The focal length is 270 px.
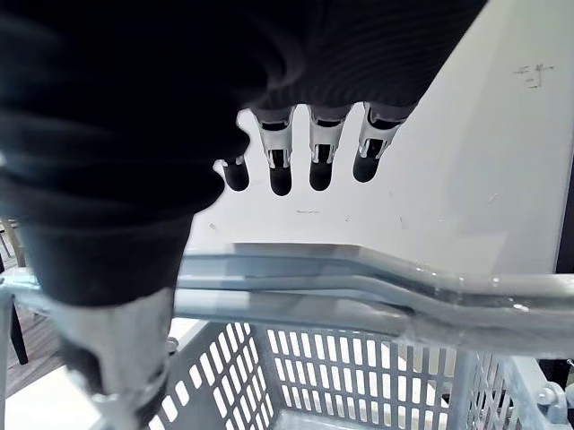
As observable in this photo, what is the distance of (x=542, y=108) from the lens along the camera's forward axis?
1.218 ft

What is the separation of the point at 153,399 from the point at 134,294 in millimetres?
46

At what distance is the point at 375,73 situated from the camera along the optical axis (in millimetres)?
69

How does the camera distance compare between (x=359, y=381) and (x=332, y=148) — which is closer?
(x=332, y=148)

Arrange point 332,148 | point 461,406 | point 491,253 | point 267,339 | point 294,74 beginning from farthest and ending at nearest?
point 491,253 → point 267,339 → point 461,406 → point 332,148 → point 294,74

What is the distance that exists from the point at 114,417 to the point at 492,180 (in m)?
0.518

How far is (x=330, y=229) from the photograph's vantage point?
498 millimetres

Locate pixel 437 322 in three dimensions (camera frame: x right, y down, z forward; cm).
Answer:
(6.4, 4.0, 11.1)

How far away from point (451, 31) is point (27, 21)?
78 mm

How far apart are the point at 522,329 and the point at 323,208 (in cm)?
38.5

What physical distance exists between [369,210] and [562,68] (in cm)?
31.5

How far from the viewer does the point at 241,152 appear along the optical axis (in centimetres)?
6.7

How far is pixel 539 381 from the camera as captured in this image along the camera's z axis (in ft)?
0.455

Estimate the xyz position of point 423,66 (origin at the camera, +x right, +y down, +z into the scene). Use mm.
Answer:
(37, -40, 69)

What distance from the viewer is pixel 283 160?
0.517 feet

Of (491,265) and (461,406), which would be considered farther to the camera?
(491,265)

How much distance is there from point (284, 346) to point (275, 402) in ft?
0.297

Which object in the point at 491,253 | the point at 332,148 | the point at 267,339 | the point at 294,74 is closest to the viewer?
the point at 294,74

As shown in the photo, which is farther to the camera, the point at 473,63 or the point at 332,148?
the point at 473,63

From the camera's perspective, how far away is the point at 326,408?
32.7 cm

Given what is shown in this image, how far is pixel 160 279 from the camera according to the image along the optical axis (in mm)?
68

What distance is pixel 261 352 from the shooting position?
0.324 metres

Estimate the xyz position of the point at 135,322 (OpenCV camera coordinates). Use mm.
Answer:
(-37, 25, 70)
